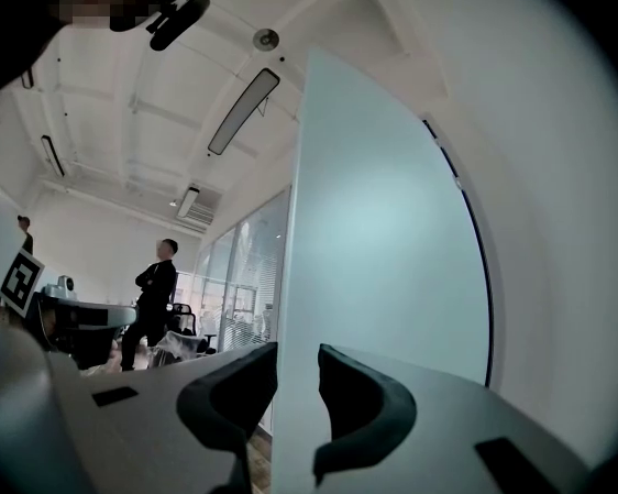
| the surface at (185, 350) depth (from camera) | 92 cm |
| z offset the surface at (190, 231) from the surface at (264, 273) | 221 cm |
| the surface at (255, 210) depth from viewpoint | 209 cm |
